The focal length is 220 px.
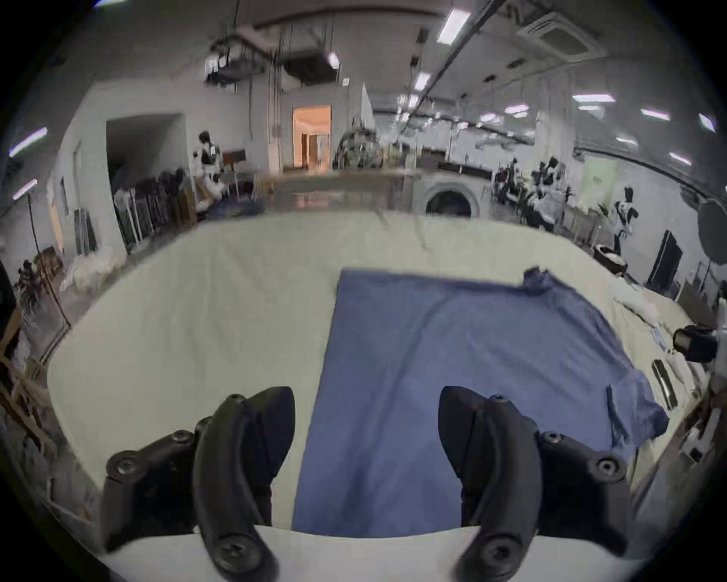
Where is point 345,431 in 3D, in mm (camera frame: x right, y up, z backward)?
(-20, -149, -199)

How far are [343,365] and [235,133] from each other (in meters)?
6.417

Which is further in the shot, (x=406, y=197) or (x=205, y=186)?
(x=205, y=186)

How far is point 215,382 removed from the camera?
0.224 metres

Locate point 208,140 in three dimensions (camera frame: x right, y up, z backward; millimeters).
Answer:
(-2476, 2407, -2290)

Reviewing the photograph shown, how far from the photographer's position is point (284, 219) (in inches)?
30.40

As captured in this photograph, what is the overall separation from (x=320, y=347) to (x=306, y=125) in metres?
6.886

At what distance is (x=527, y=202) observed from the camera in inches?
145.18

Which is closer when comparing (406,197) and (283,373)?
(283,373)

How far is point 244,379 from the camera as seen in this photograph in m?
0.237

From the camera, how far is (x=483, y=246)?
632mm

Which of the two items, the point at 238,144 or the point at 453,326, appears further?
the point at 238,144

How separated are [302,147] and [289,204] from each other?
5957mm

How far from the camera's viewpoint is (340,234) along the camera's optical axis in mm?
641

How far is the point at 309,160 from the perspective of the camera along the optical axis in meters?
5.515

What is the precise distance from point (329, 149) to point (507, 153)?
606.6 centimetres

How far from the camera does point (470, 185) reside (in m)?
1.278

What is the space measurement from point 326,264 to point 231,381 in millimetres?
317

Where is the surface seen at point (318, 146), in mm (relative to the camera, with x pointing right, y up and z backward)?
(-1318, 4191, -5252)

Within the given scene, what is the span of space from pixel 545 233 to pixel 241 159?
19.634 ft

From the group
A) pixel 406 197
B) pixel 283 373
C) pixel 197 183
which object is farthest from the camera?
pixel 197 183

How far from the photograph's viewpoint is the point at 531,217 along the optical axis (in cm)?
321.2

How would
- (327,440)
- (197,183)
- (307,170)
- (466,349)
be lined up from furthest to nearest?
(197,183) > (307,170) > (466,349) > (327,440)
